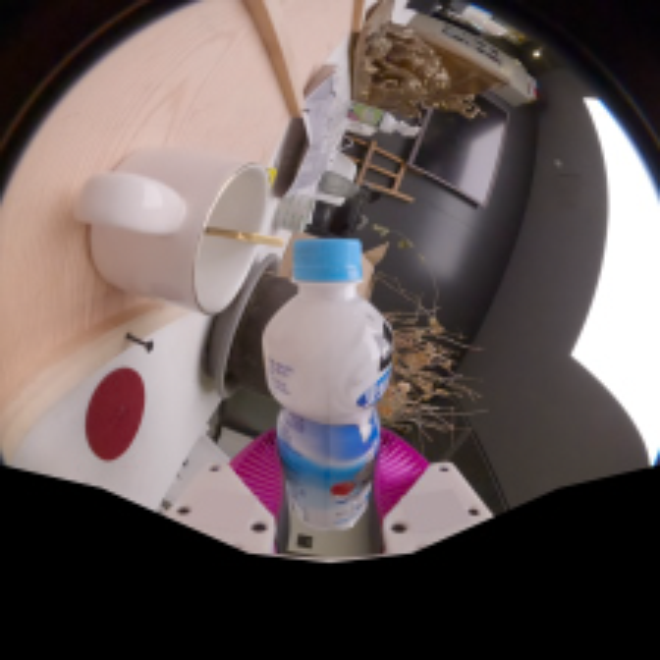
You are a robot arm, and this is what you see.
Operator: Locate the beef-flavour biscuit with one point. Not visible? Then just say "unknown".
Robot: unknown
Operator: Can you see a red circle?
Robot: yes
Operator: If I'm looking through this camera, how far away is the white cup in inches? Reply in plain English. Not visible? Then just say "unknown".
Robot: The distance between the lens and the white cup is 3.3 in.
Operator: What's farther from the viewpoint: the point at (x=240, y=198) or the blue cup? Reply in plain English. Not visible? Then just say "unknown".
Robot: unknown
